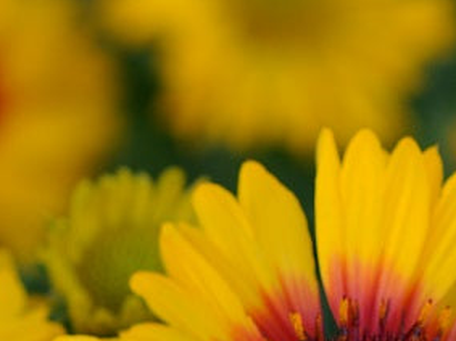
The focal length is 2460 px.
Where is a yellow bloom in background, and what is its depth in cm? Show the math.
Position in the image: (111, 245)
Opposite edges: (70, 325), (166, 169)
Size in the image = √((166 − 70)² + (325 − 169)²) = 183 px
True size ≈ 2.3 cm
Depth = focal length × true size ÷ size in the image = 2460 × 2.3 ÷ 183 = 30.9 cm
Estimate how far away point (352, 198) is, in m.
0.271
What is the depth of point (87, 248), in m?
0.307
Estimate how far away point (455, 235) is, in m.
0.270
